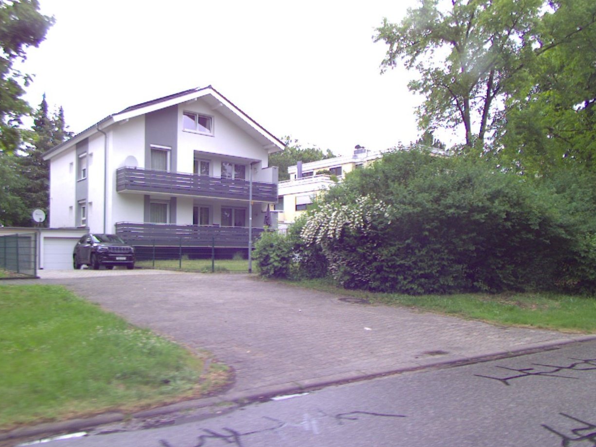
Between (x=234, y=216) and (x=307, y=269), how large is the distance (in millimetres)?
16218

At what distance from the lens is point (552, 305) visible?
11.4 m

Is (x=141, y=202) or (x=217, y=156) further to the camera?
(x=217, y=156)

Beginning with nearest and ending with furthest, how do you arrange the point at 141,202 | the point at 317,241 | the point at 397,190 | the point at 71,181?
the point at 397,190 < the point at 317,241 < the point at 141,202 < the point at 71,181

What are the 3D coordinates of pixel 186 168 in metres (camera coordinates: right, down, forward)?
(-6.24, -2.93, 26.45)

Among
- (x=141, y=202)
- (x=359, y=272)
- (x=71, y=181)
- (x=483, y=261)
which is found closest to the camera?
(x=359, y=272)

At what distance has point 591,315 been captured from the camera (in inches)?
420

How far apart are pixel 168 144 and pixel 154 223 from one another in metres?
4.48

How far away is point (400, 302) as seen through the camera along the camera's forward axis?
1168 cm

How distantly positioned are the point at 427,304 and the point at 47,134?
4635cm

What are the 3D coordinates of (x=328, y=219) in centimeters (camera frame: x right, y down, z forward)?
(78, -9, 1277)

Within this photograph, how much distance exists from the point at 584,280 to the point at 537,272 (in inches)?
51.9

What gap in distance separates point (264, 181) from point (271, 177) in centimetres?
48

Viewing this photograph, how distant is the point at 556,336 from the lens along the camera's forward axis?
8.81 metres

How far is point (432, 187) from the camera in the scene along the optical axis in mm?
12733

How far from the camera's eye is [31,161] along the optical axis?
1790 inches

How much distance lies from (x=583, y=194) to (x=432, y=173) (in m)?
6.23

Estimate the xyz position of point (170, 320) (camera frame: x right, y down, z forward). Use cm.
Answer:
(-225, 164, 824)

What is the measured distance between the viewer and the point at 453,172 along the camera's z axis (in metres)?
13.2

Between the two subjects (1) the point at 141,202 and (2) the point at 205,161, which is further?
(2) the point at 205,161

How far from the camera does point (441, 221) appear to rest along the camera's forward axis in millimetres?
12851

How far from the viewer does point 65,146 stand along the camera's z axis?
30715mm

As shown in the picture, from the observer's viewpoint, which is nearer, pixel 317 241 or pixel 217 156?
pixel 317 241
